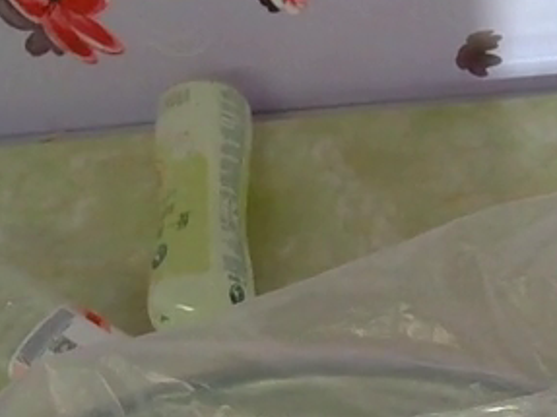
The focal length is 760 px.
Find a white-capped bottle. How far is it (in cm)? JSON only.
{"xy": [200, 262], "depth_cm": 44.8}
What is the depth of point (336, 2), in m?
0.504
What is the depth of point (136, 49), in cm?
54.5
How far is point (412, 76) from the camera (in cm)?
55.9
